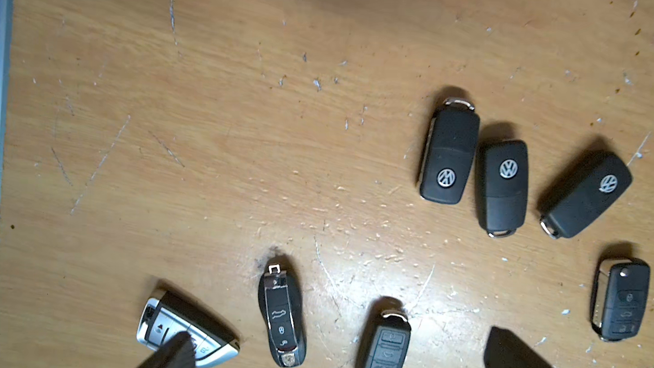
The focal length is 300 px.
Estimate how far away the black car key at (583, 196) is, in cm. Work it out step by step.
Actual size: about 3.4 cm
Edges: (567, 179), (600, 214)
Apparent size = sqrt((600 - 567)^2 + (214 - 179)^2) = 48 px
Depth = focal length * actual size / apparent size = 300 * 3.4 / 48 = 21.2 cm
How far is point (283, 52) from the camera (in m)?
0.207
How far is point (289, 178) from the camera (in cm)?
22.3
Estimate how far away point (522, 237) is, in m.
0.240
